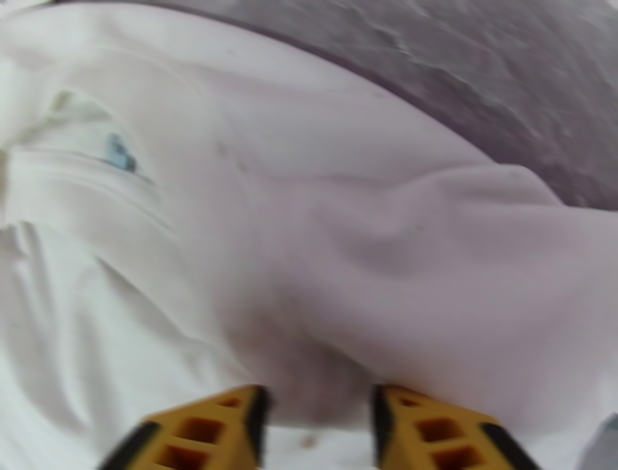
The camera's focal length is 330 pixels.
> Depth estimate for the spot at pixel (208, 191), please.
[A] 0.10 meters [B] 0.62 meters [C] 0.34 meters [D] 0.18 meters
A
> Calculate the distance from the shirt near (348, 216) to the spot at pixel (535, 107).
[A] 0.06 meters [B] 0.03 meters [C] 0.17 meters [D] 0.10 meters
D
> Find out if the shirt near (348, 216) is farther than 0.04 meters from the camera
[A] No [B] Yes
B
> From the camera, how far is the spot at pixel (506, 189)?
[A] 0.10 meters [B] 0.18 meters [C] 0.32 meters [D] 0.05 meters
A
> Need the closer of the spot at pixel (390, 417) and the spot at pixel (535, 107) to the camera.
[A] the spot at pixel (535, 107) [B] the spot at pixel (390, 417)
B
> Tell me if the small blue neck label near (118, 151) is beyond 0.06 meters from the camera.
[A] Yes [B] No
A
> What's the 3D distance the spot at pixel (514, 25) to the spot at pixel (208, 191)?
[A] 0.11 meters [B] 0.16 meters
B
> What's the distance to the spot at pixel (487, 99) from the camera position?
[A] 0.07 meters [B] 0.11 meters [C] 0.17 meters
B
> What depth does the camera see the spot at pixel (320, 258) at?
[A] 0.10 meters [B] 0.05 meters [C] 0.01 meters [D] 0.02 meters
A
